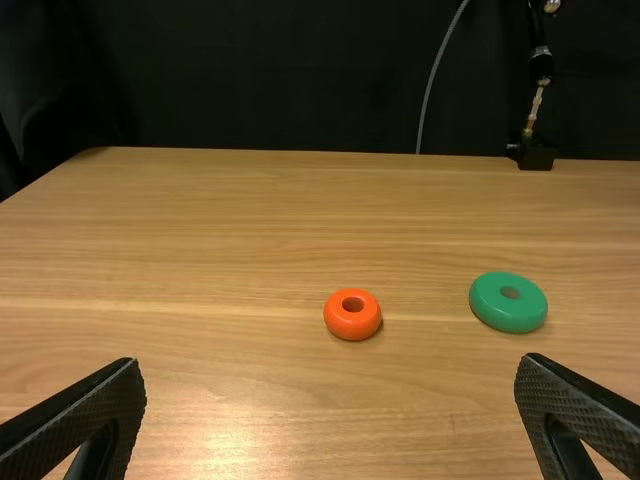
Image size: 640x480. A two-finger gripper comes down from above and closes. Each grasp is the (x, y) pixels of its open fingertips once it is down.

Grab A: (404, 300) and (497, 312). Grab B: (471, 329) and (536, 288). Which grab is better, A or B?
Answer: B

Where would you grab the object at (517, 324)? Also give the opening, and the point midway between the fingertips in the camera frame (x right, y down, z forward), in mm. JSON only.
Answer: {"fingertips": [[456, 289], [558, 326]], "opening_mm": 79, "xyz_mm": [146, 56, 314]}

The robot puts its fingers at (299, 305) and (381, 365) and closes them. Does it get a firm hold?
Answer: No

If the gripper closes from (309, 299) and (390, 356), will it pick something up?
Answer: Yes

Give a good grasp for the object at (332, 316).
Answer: [[310, 317], [393, 325]]

